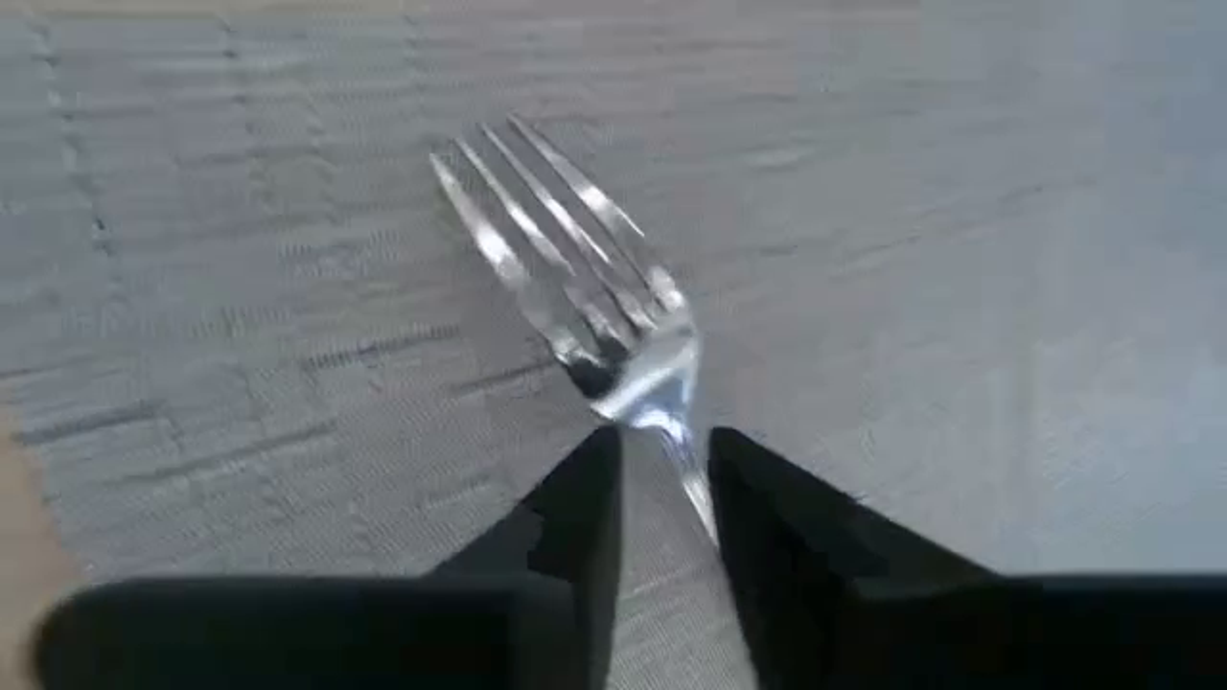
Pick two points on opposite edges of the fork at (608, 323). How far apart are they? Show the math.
True size: about 3.5 cm
Edge pixels: (557, 359), (672, 279)
Size in the image = sqrt((672 - 557)^2 + (359 - 279)^2) = 140 px
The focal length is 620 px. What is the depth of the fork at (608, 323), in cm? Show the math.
Depth = focal length * true size / size in the image = 620 * 3.5 / 140 = 15.5 cm
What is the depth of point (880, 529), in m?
0.069
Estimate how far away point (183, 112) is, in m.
0.105
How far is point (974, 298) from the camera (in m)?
0.206
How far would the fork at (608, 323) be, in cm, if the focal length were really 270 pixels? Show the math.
Depth = focal length * true size / size in the image = 270 * 3.5 / 140 = 6.8 cm
